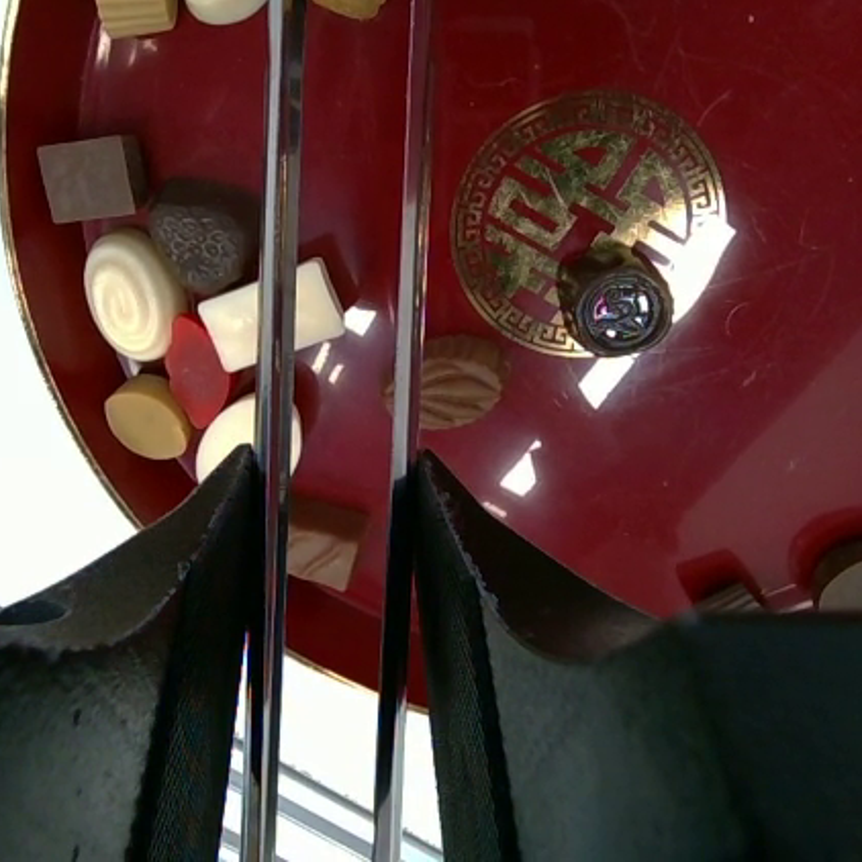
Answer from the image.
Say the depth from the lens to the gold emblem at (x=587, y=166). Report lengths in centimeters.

20.3 cm.

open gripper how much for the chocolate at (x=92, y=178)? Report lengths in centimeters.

2.5 cm.

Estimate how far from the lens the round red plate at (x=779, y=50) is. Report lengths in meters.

0.188 m.

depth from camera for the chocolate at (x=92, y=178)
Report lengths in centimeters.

20.5 cm.

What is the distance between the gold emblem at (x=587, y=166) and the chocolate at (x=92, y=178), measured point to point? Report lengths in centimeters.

12.7 cm.

